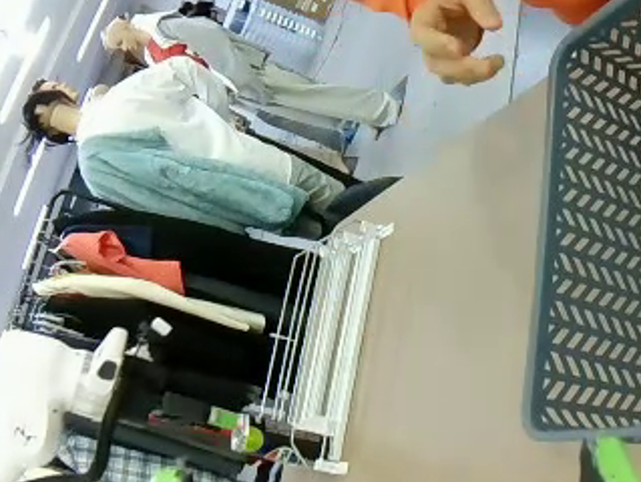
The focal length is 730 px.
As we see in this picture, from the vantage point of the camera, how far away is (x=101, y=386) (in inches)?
35.51

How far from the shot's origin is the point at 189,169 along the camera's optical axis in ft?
5.494

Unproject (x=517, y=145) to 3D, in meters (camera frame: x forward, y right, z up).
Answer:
(0.801, 0.223, 0.109)

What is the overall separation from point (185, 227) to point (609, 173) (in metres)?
1.355

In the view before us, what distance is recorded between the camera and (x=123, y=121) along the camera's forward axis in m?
1.641

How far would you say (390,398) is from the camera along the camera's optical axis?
2.959ft

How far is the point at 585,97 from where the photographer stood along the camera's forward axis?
0.534 meters

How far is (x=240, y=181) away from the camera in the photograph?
1.715 m

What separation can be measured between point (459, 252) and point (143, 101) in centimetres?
104.9

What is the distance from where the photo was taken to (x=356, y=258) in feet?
3.839

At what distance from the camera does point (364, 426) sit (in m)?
0.950

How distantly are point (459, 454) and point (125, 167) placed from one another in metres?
1.186

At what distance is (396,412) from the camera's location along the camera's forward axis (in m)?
0.874

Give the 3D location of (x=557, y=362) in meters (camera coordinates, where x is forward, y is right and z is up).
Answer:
(0.465, 0.157, -0.083)

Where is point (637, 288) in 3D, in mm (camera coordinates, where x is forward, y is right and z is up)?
(501, 233, -36)

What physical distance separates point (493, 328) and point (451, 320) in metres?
0.095

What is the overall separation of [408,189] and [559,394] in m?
0.634

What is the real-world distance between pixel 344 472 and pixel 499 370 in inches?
13.86
